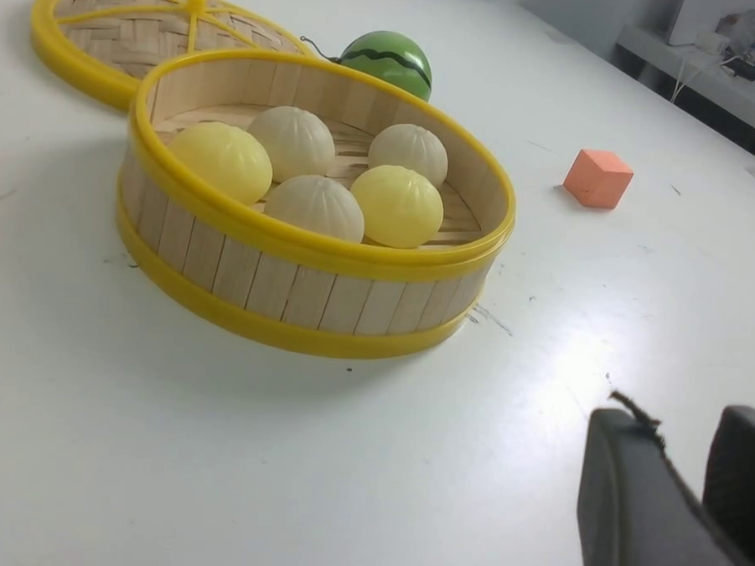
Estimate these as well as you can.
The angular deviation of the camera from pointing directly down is 56°.
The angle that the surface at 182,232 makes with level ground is 87°.
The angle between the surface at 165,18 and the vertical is 73°.
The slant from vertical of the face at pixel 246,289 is 2°.
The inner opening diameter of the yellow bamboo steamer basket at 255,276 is 21.3 centimeters.
